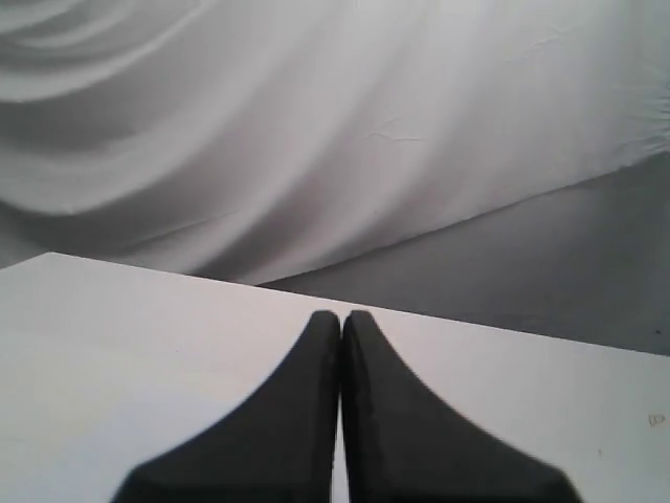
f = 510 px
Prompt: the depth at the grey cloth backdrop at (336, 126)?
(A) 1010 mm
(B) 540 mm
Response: (A) 1010 mm

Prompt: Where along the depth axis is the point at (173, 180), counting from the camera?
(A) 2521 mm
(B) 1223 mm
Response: (B) 1223 mm

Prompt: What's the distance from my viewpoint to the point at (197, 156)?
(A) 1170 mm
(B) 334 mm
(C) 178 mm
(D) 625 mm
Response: (A) 1170 mm

